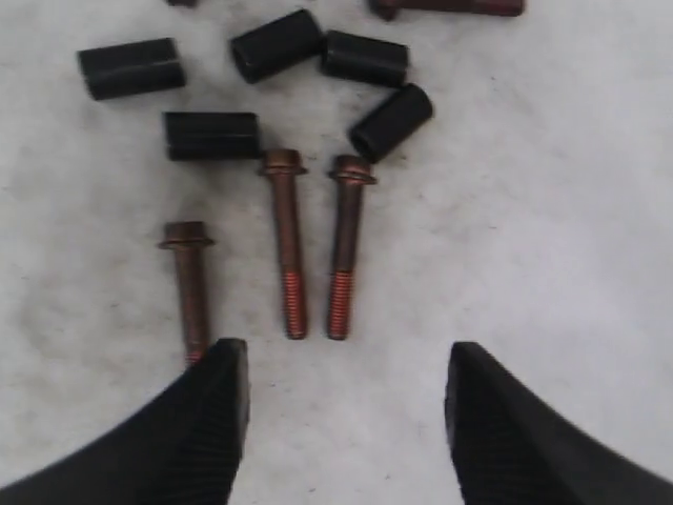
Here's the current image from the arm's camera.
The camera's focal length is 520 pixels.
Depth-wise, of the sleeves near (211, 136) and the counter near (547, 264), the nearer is the sleeves.
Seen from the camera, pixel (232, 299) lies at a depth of 20.4 cm.
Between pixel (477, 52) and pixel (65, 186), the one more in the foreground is pixel (65, 186).
